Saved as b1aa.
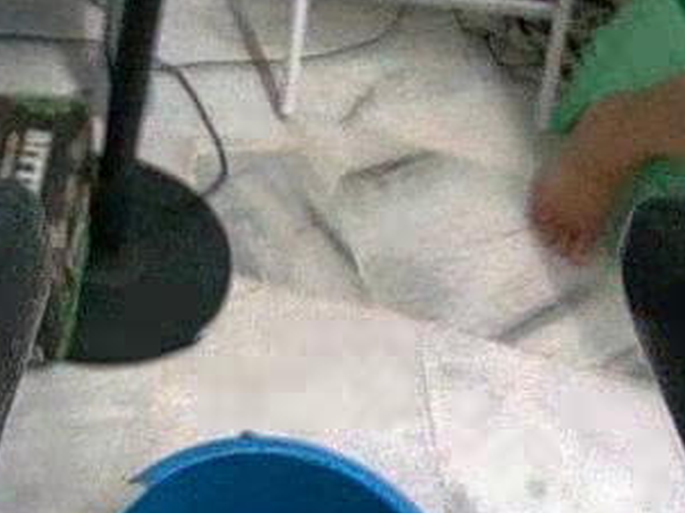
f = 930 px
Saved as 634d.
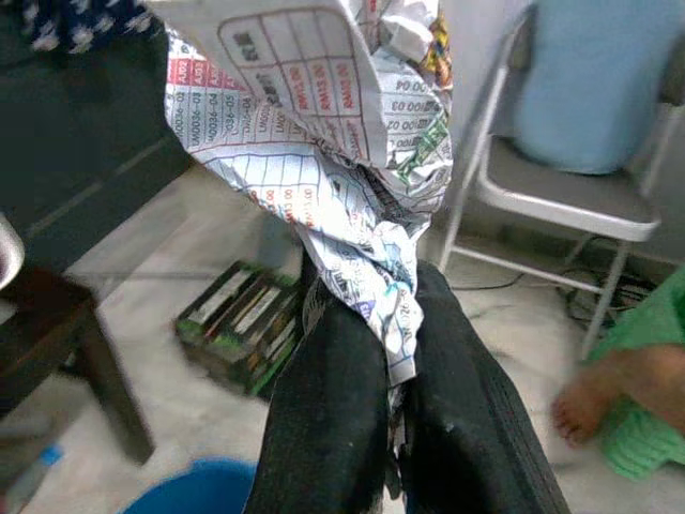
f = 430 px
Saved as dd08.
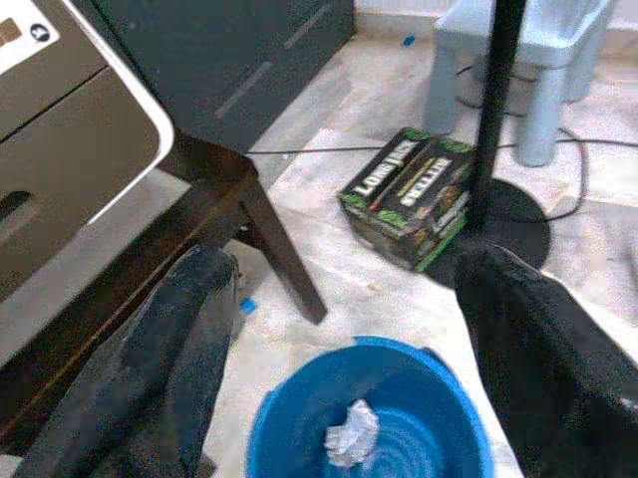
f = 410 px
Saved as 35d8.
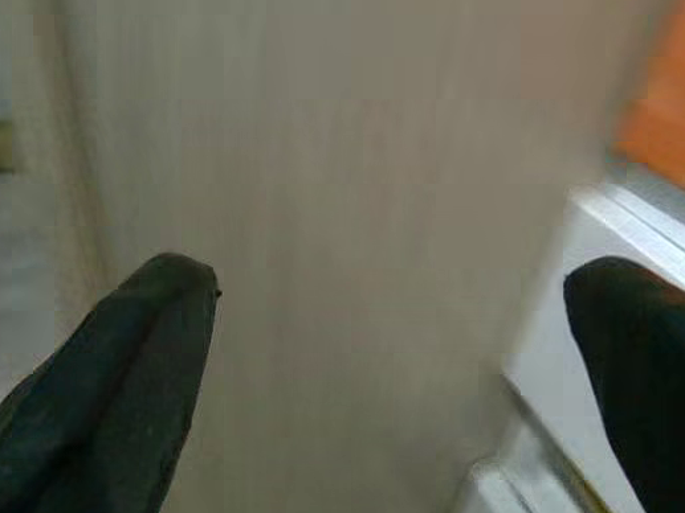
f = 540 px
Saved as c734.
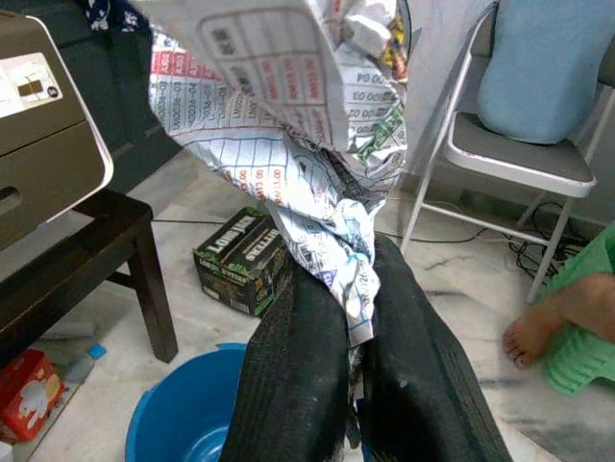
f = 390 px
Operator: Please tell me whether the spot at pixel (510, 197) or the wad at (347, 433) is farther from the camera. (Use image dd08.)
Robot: Probably the spot at pixel (510, 197).
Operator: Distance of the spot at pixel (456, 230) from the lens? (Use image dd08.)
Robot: It's 802 mm away.
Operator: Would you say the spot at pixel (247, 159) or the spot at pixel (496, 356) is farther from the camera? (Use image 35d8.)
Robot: Looks like the spot at pixel (496, 356).
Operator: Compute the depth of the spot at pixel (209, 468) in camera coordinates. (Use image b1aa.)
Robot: Maybe 647 mm.
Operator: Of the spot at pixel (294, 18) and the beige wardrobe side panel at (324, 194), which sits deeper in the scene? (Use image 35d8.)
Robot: It's the beige wardrobe side panel at (324, 194).
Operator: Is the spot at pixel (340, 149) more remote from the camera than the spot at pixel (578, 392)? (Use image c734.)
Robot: no
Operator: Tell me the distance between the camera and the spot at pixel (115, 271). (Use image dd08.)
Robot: It's 443 mm away.
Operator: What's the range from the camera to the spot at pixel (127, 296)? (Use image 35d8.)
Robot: 77 mm from the camera.
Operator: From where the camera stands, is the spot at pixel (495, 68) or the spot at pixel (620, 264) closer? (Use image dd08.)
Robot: The spot at pixel (495, 68) is in front.
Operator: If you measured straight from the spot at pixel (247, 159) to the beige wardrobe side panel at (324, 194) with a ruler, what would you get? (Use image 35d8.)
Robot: About 38 mm apart.
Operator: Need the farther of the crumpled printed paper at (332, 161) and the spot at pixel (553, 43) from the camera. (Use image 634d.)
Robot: The spot at pixel (553, 43) is more distant.
